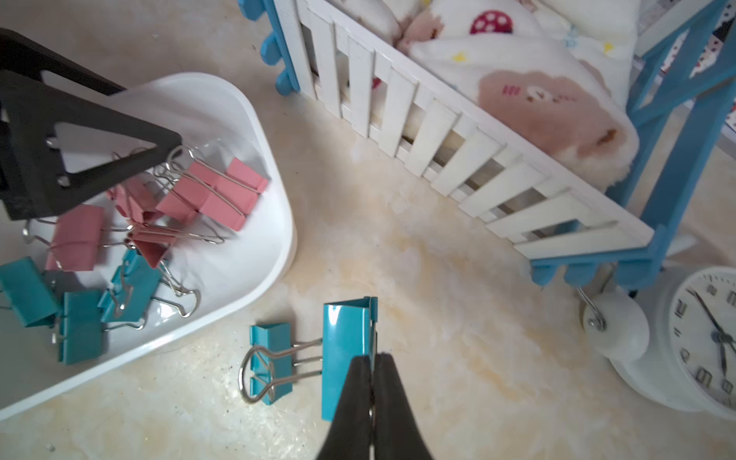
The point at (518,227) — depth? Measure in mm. 210mm
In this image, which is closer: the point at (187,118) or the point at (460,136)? the point at (460,136)
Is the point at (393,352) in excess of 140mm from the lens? yes
